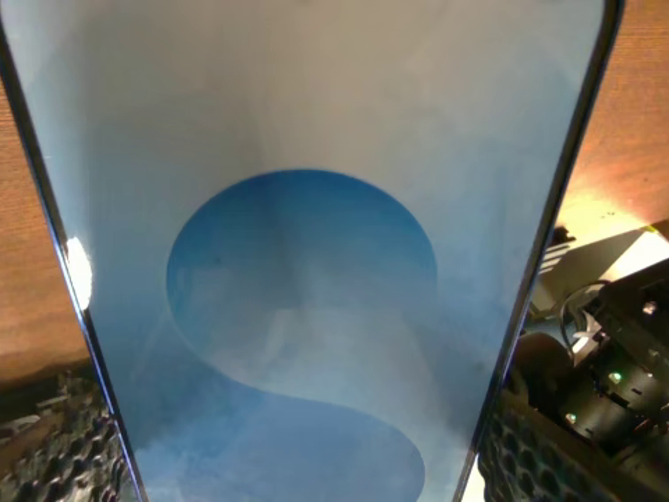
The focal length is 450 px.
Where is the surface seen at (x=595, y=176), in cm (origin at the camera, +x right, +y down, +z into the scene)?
(28.5, -8.2, 50.7)

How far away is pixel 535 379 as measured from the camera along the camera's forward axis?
396 millimetres

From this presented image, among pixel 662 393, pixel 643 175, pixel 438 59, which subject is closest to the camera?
pixel 438 59

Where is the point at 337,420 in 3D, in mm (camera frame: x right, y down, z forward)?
(1, 34, 92)

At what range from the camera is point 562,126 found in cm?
6.7

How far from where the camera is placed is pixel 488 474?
3.51 inches

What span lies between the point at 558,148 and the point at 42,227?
259mm

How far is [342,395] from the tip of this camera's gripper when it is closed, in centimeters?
1.1

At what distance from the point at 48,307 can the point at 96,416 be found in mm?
247

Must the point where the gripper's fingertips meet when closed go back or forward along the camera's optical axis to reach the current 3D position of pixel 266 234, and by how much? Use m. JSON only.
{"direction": "back", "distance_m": 0.023}

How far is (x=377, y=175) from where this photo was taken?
0.226ft

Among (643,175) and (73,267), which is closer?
(73,267)

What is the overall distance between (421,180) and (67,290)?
0.28 meters

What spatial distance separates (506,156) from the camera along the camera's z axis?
6.8 centimetres

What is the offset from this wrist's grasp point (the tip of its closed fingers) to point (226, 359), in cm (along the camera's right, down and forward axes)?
(-1.4, -1.4, -1.3)

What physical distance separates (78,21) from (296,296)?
50 millimetres

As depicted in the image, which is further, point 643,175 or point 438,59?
point 643,175

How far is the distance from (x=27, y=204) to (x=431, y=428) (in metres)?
0.23

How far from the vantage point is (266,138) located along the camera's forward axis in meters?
0.07

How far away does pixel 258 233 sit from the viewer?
0.07 metres

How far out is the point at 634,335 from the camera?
0.907ft

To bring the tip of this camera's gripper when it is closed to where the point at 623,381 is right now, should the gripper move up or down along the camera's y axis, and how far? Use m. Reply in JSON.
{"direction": "down", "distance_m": 0.056}

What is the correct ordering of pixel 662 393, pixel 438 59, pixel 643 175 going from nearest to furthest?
pixel 438 59 < pixel 662 393 < pixel 643 175

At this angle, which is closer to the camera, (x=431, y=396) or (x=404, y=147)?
(x=404, y=147)

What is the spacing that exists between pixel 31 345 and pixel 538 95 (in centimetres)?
34.7

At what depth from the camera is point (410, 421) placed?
0.310 feet

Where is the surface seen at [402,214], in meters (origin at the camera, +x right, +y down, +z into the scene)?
(0.011, -0.006, 0.072)
